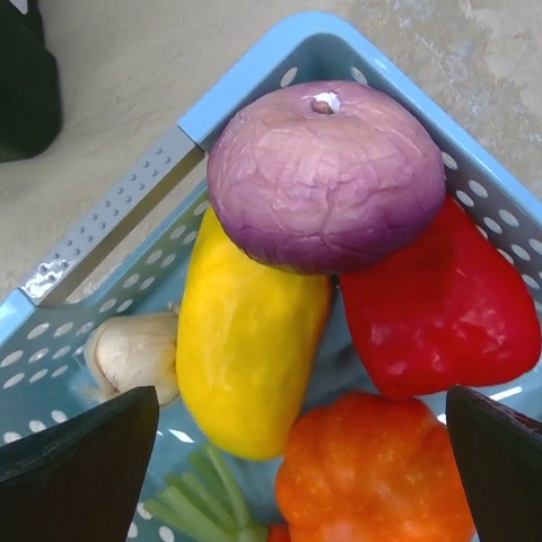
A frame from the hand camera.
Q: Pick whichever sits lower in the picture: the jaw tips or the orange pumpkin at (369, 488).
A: The orange pumpkin at (369, 488).
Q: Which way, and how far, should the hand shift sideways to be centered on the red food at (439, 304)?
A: Right by 2.0 in.
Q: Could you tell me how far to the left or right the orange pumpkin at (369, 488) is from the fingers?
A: Right by 1.0 in.
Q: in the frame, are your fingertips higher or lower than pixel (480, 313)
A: Lower.
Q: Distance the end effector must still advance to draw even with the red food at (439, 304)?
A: 1.6 in.
